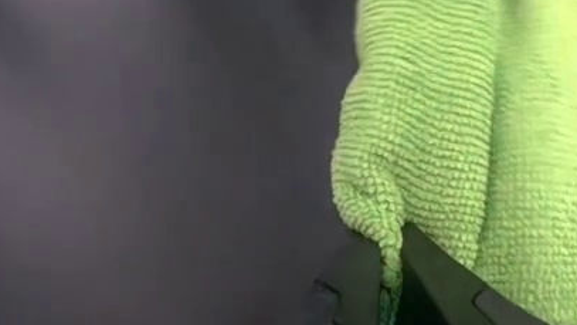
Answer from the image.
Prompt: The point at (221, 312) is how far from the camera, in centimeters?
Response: 12.7 cm

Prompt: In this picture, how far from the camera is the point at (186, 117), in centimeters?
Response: 14.8 cm

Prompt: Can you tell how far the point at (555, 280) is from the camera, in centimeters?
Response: 10.0 cm

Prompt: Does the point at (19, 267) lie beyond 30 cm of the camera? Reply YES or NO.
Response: NO

